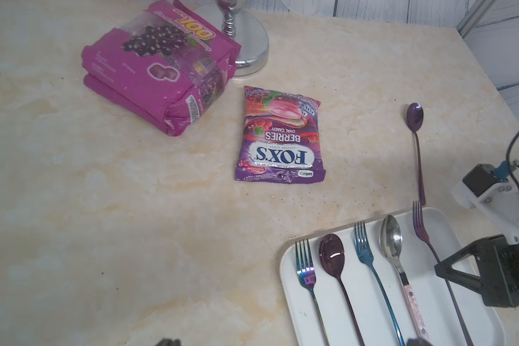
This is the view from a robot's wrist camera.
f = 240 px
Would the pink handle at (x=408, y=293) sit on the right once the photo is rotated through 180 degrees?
No
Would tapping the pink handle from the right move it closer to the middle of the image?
Yes
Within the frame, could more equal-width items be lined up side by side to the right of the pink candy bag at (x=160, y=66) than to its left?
Yes
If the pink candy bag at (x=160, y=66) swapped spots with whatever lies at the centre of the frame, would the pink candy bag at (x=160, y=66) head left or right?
Right
